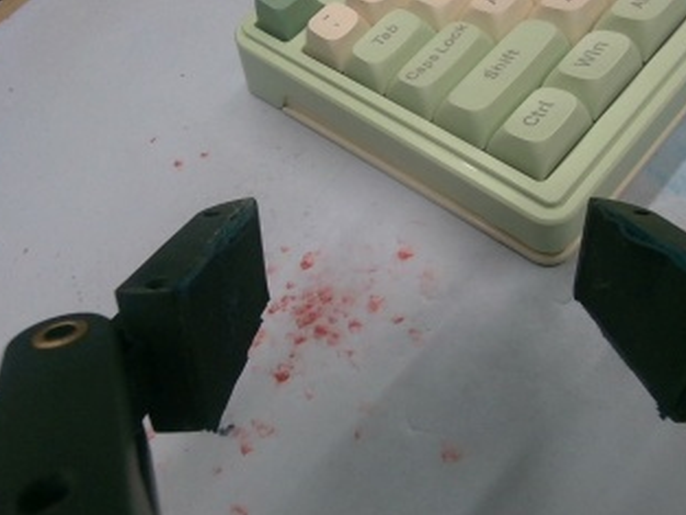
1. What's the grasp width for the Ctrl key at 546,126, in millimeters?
It's about 23 millimeters across.
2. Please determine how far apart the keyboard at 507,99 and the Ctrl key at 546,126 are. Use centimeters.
I'd say 1.5 centimeters.
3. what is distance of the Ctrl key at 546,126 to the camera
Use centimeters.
11.7 centimeters, roughly.
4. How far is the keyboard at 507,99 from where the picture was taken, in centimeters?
It's roughly 12.6 centimeters from the lens.
